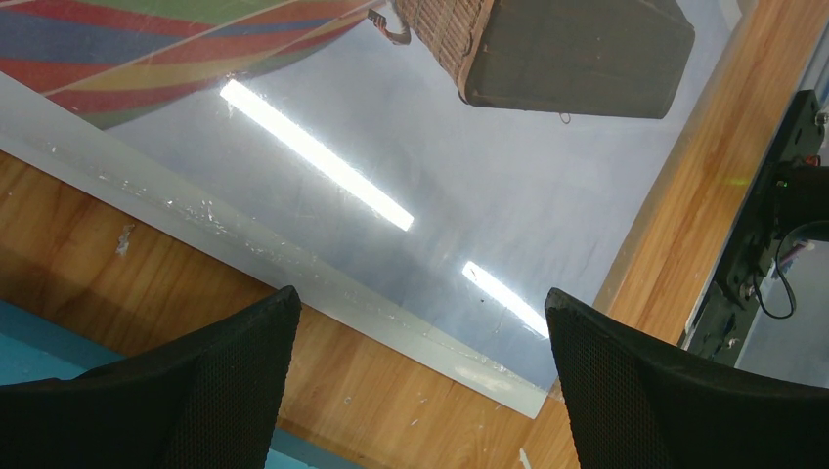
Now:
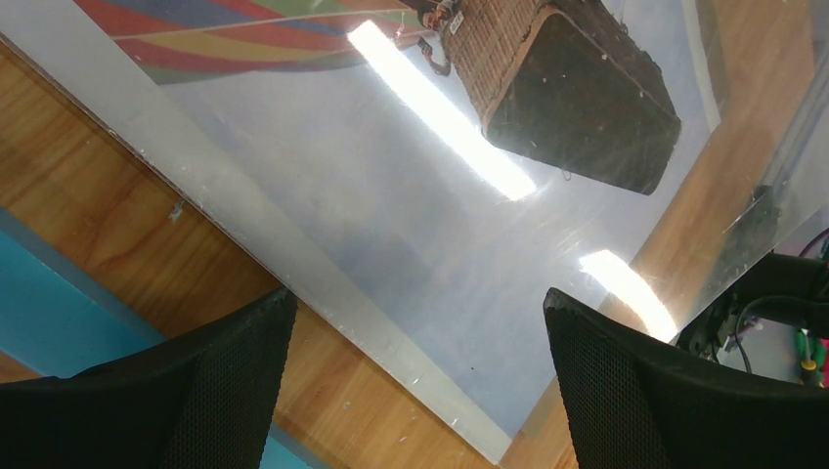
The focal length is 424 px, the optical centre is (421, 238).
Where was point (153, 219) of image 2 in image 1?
[105, 254]
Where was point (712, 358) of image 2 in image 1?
[754, 290]
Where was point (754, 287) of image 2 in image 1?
[795, 211]
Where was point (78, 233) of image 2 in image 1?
[30, 281]
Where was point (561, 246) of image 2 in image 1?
[566, 203]
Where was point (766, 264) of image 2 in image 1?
[813, 185]
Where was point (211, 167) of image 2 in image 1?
[152, 193]
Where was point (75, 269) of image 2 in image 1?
[34, 317]
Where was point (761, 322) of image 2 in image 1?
[812, 243]
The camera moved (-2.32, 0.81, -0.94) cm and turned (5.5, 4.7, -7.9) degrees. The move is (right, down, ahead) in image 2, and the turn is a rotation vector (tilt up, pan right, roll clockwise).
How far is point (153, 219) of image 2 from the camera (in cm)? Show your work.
Match in image 1: (105, 254)
Lens distortion: small
With the camera's turn undone = (105, 254) rotated by (-5.5, -4.7, 7.9) degrees = (44, 248)
Disparity in x = 44 - 153 = -109 px
Pixels from centre = 44 - 421 = -377 px
Depth = (focal length * move right - pixels from centre * move ahead) / disparity = (424 * (-2.32) - (-377) * (-0.94)) / (-109) = (-983.68 - 354.38) / (-109) = -1338.06 / (-109) = 12.3 cm
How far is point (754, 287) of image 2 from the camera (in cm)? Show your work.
Match in image 1: (795, 211)
Lens distortion: small
With the camera's turn undone = (795, 211) rotated by (-5.5, -4.7, 7.9) degrees = (736, 298)
Disparity in x = 736 - 754 = -18 px
Pixels from centre = 736 - 421 = 315 px
Depth = (focal length * move right - pixels from centre * move ahead) / disparity = (424 * (-2.32) - 315 * (-0.94)) / (-18) = (-983.68 - (-296.1)) / (-18) = -687.58 / (-18) = 38.2 cm
